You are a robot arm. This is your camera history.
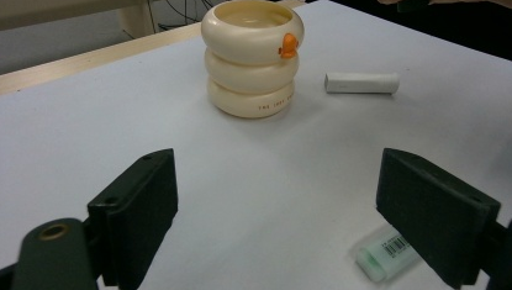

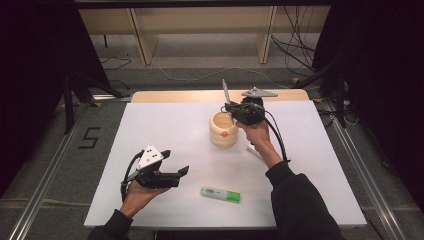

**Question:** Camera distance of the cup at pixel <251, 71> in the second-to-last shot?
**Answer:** 254mm

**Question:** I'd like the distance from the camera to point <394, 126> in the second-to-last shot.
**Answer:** 303mm

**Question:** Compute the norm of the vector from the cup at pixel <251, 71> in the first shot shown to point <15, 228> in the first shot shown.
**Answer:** 225mm

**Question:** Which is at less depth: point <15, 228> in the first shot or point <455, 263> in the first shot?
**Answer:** Point <455, 263> in the first shot

